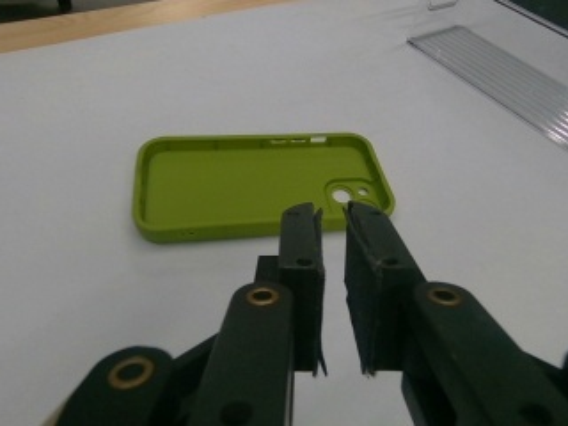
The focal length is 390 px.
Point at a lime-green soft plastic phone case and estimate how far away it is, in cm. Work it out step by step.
Location: (219, 183)
Endpoints: (135, 190), (387, 185)
Apparent span = sqrt((387 - 135)^2 + (190 - 185)^2) = 252 px
True span ≈ 15.7 cm
Distance from the camera = focal length * true span / apparent span = 390 * 15.7 / 252 = 24.3 cm
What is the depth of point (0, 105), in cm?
27.3
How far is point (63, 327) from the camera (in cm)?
17.9
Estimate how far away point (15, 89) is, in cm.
28.6
